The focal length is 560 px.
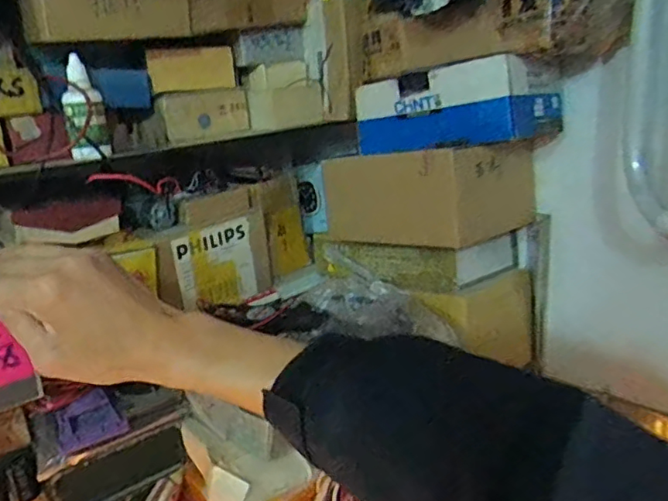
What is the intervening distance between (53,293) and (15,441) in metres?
0.239

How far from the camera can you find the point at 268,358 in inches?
14.73

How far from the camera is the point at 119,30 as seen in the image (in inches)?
20.11

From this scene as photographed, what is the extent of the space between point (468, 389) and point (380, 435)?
0.200 feet

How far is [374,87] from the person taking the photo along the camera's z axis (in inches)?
24.41

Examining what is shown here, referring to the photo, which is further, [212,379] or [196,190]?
[196,190]

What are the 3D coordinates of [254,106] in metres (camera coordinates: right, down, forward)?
(-0.095, -0.171, 0.665)

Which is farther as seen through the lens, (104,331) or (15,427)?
(15,427)

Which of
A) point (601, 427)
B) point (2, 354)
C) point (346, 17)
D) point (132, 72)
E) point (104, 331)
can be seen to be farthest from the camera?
point (346, 17)

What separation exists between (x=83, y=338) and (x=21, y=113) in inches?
10.58

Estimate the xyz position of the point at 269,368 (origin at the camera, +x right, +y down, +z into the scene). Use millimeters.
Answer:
(-42, 77, 368)

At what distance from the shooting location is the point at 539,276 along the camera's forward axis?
0.640 m

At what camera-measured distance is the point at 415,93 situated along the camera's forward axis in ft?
1.876

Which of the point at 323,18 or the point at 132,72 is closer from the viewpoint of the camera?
the point at 132,72

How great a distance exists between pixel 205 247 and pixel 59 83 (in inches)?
8.77

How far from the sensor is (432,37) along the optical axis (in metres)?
0.570

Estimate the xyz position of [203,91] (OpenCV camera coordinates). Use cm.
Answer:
(-14.6, -17.7, 62.1)

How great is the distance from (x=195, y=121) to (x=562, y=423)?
1.495 feet

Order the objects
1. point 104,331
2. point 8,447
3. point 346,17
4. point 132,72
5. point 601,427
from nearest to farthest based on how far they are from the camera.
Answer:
point 601,427 → point 104,331 → point 8,447 → point 132,72 → point 346,17

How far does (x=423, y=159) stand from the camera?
53.7cm

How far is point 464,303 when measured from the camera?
564mm

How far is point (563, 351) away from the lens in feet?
2.089

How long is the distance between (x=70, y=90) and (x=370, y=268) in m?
0.365
